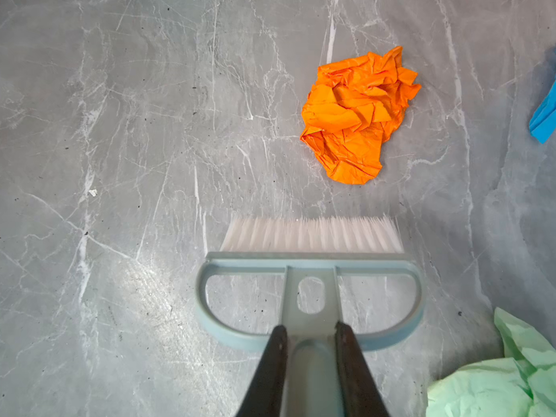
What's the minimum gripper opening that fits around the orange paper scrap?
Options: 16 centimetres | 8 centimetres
8 centimetres

